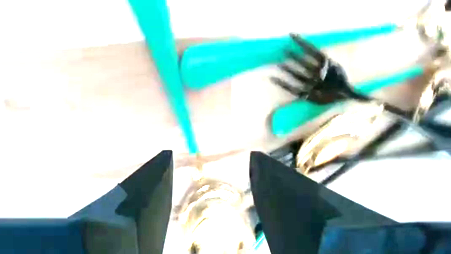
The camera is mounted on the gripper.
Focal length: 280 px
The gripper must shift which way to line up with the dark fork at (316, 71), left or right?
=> Right.
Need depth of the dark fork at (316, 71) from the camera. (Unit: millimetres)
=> 139 mm.
